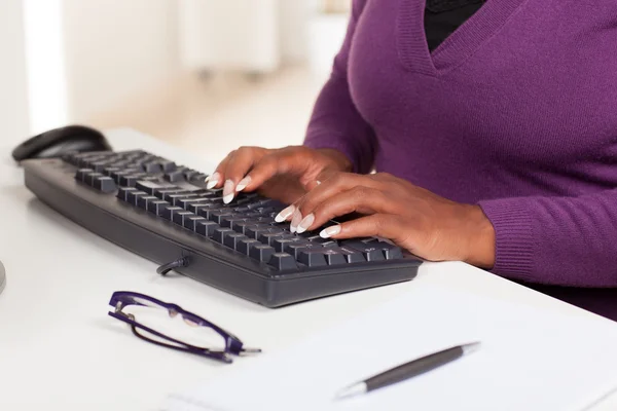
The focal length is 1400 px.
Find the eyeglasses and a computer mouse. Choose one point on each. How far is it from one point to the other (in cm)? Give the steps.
Eyeglasses: at (166, 328), depth ≈ 120.0 cm
Computer mouse: at (61, 143), depth ≈ 168.6 cm
Offset in the image plane ≈ 25.1 cm
Depth offset = 168.6 − 120.0 = 48.6 cm
Distance = √(offset in the image plane² + depth offset²) = √(25.1² + 48.6²) = 54.7 cm
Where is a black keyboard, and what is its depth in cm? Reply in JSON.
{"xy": [210, 230], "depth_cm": 130.7}
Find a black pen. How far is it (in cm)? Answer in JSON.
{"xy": [408, 370], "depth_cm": 110.3}
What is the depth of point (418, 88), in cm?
169.8
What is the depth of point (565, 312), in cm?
124.7
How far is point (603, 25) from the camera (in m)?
1.537
